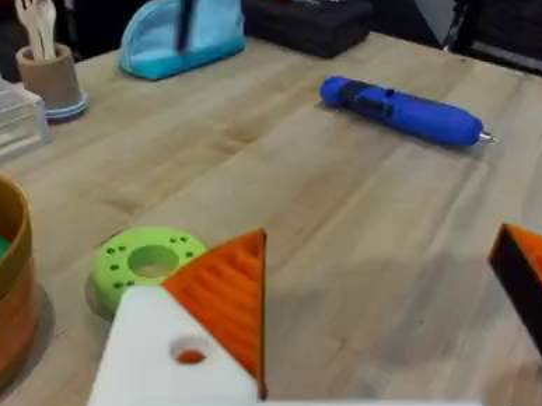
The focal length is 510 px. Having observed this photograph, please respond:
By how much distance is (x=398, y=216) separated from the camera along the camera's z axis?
499 mm

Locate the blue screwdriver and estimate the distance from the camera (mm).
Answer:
(405, 111), 622 mm

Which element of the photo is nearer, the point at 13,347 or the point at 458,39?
the point at 13,347

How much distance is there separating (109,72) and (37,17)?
147 mm

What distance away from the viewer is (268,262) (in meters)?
0.423

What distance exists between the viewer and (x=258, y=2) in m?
0.852

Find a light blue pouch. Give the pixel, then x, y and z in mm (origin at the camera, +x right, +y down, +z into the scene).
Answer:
[213,28], at (-84, -254, 754)

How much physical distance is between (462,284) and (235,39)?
1.732 ft

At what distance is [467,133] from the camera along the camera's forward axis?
59.9 cm

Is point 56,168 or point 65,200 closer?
point 65,200

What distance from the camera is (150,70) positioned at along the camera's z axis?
68.7 centimetres

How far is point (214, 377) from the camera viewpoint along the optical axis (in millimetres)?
121

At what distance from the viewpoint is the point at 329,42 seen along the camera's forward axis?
811 mm

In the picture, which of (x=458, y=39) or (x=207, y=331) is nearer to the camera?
(x=207, y=331)

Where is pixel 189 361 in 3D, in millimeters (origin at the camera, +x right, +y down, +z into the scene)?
(-22, 42, 134)

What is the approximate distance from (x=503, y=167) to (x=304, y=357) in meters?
0.381

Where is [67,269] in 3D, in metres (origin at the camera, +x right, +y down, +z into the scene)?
(-0.159, 0.052, 0.392)

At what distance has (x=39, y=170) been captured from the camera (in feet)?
1.637

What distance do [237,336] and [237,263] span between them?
34mm
